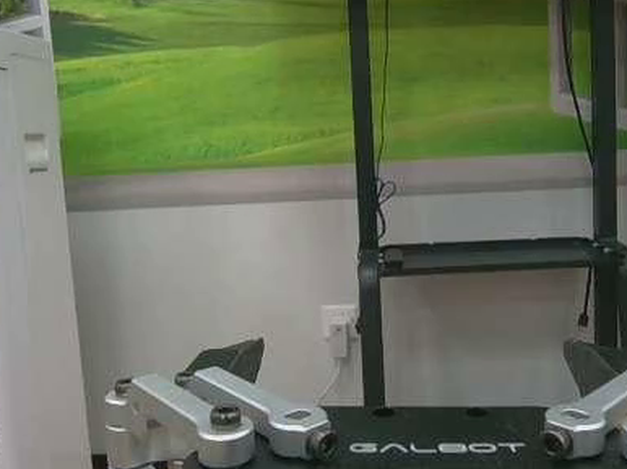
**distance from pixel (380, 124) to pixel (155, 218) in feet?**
1.9 feet

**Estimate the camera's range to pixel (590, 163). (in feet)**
4.7 feet

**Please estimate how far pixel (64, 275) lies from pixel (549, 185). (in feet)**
3.5 feet

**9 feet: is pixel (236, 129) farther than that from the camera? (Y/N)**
N

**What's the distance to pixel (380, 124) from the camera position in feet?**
4.8 feet

